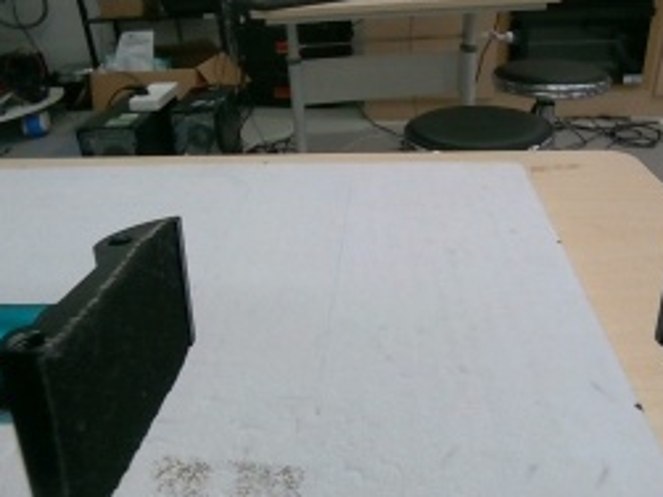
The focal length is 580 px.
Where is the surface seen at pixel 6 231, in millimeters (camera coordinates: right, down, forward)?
(-206, -11, 376)

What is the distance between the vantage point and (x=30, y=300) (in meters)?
0.30

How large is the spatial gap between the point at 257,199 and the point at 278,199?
15 mm

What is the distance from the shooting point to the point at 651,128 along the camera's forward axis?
2.45 metres

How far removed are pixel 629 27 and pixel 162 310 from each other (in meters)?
2.94

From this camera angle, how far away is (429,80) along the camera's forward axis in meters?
1.97

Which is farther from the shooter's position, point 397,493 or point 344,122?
point 344,122

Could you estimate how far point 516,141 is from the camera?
3.626 ft

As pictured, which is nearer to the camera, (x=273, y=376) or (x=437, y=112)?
(x=273, y=376)

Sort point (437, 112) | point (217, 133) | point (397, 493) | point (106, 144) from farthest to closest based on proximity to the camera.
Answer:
point (217, 133)
point (106, 144)
point (437, 112)
point (397, 493)

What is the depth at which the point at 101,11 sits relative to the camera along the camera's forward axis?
293.9 centimetres

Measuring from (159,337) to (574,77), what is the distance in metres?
1.65

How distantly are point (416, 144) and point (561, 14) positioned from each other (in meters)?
1.80

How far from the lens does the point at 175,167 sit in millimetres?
456

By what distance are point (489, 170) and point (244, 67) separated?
8.572 feet

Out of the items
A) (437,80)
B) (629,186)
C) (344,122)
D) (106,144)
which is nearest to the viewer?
(629,186)

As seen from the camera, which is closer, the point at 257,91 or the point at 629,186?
the point at 629,186

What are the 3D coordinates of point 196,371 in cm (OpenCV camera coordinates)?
(-5.5, 5.1, 24.4)

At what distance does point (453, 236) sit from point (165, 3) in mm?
2934

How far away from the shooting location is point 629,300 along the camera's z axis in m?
0.29

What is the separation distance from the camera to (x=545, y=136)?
1.13 meters

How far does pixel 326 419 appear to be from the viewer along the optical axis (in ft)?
0.71

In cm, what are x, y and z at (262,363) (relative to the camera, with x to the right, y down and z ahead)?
(-2.8, 4.8, 24.6)
